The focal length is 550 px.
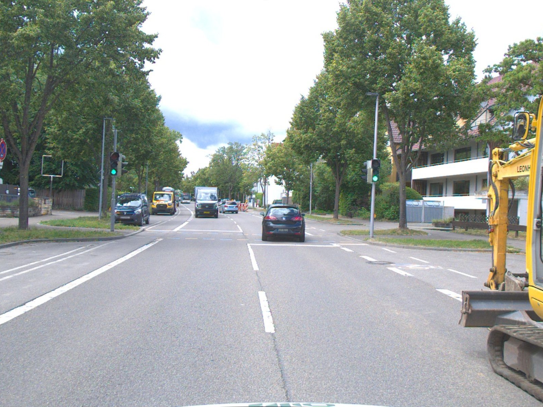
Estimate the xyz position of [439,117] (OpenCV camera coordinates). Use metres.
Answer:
(8.37, -4.07, 27.41)

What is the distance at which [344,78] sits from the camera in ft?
84.8

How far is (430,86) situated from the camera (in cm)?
2444

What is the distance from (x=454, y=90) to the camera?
1105 inches

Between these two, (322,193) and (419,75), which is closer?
(419,75)

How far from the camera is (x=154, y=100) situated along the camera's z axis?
35.4 metres

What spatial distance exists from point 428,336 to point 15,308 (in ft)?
18.5

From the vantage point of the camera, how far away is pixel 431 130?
29.1 metres

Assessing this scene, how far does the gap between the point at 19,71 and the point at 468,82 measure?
18.8 metres

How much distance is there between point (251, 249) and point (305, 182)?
167 feet

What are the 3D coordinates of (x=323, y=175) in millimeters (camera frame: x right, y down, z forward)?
(5054, -2652, 53592)

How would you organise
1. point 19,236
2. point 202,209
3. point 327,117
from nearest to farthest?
point 19,236, point 327,117, point 202,209

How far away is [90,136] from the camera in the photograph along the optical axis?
33.5 meters

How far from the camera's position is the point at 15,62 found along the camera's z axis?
1740 cm

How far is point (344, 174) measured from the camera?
4471 centimetres

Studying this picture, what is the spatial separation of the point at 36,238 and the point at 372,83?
56.6 ft

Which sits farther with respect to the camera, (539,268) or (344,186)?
(344,186)

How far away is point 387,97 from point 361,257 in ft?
35.3

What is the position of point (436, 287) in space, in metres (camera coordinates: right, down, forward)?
(3.13, 1.52, 10.44)

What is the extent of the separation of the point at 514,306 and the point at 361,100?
21472 mm

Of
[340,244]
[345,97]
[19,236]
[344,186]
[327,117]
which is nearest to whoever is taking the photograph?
[19,236]

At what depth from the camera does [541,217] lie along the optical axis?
4.82 meters

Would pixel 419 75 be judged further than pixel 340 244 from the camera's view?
Yes
